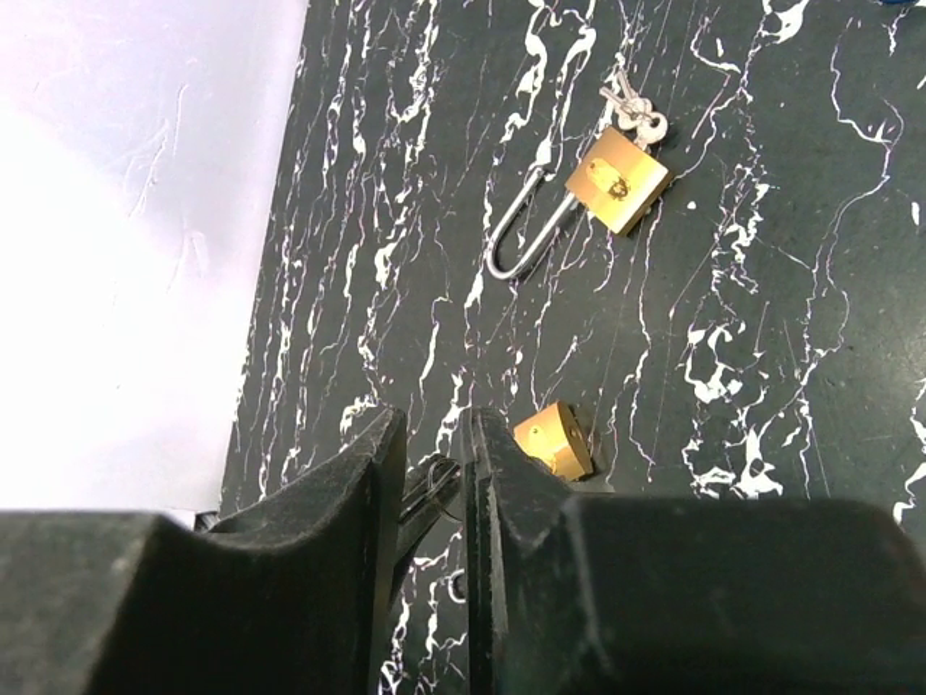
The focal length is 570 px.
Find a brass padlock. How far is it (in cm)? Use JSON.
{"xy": [551, 437], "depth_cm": 34.8}
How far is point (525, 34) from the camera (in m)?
0.42
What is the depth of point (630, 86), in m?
0.35
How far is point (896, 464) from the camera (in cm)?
24.1
